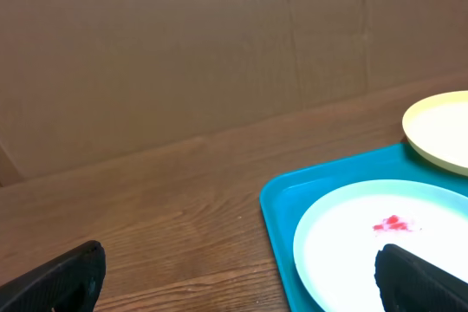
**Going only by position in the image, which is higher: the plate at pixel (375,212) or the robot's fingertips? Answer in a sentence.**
In the image, the plate at pixel (375,212) appears higher than the robot's fingertips.

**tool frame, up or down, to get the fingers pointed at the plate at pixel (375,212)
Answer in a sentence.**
The gripper should go down.

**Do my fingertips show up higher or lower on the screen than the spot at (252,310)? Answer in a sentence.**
The fingertips are higher in the 2D image.

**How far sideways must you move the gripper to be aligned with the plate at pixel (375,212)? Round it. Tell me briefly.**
About 6 inches to the right.

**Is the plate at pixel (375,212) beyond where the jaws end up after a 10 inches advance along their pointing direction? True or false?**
false

